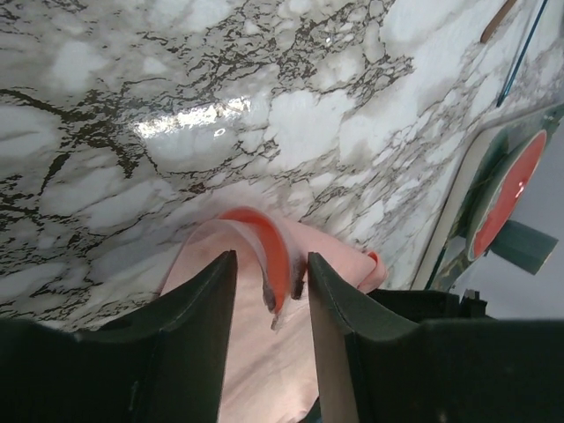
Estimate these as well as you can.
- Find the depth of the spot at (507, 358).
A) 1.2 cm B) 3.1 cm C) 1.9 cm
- B
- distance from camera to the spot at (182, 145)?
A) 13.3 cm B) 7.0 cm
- A
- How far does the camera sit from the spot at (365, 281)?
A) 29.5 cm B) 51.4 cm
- A
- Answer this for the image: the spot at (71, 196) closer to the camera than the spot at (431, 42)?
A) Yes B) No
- A
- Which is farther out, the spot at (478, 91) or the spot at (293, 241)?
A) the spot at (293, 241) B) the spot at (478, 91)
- B
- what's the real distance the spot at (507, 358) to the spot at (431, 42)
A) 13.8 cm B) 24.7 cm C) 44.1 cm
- B
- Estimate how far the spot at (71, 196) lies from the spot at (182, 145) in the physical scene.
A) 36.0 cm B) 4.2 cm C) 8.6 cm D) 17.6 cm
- B
